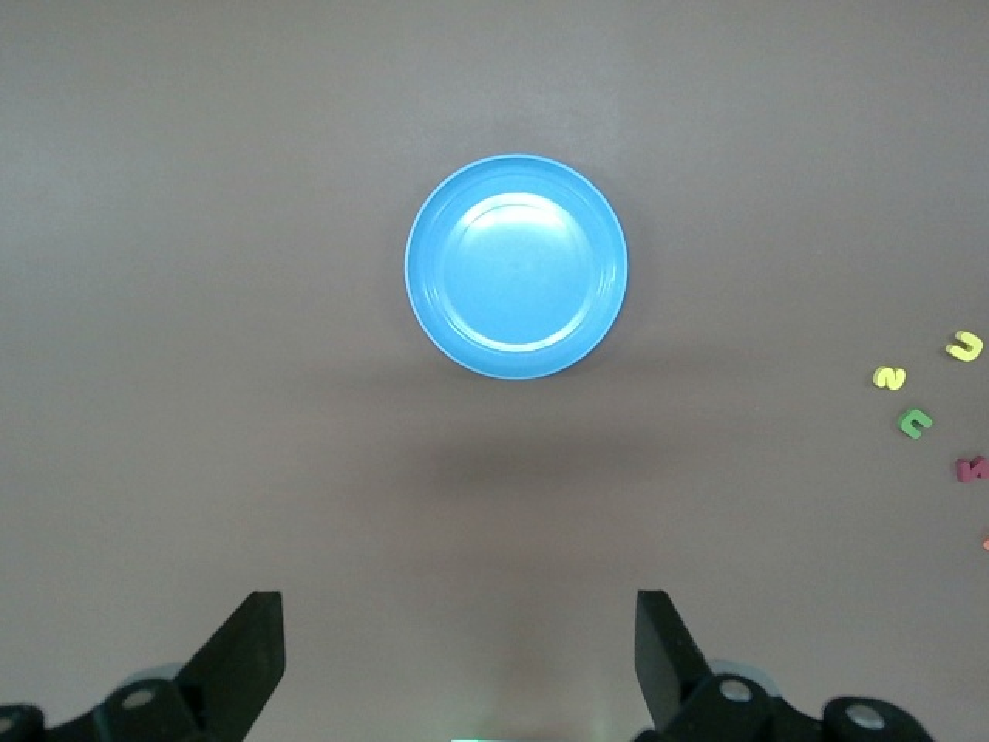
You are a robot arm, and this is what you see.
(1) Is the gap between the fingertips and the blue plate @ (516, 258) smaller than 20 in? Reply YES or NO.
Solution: YES
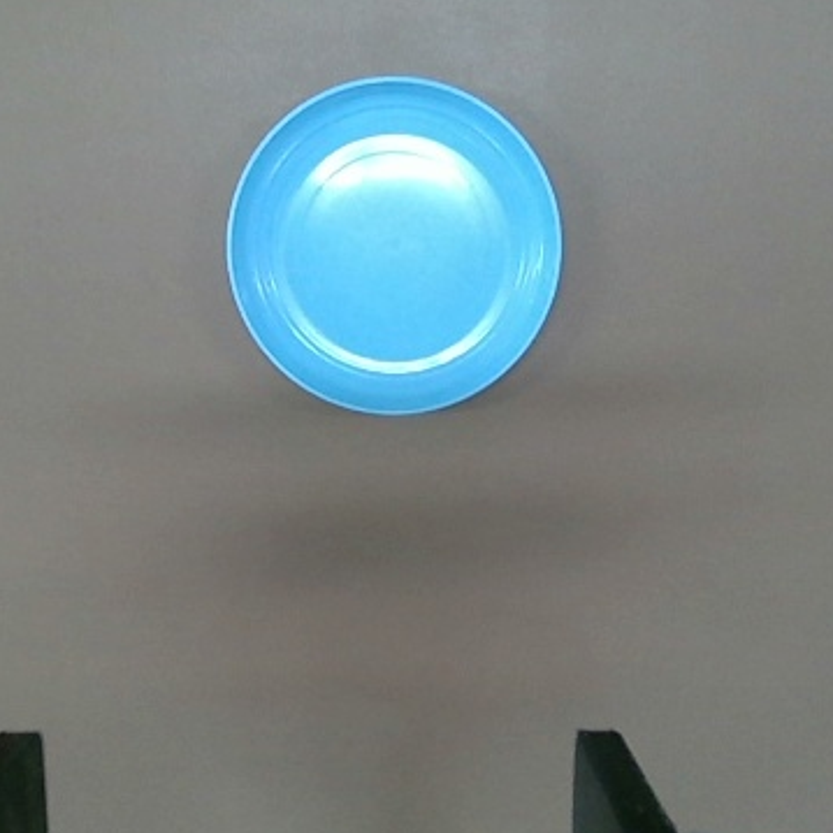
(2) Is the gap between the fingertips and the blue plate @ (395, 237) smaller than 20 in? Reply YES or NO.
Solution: YES
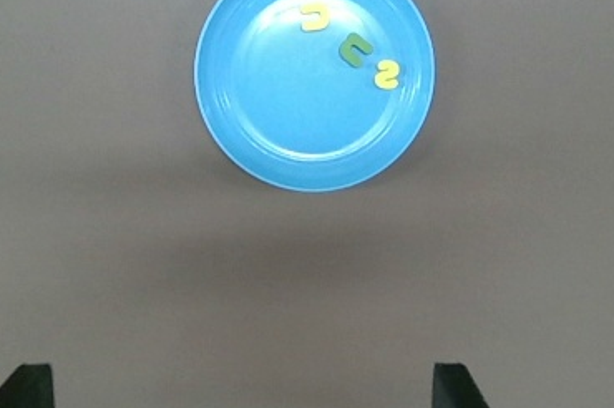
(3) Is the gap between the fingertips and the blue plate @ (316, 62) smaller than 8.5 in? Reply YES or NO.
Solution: NO
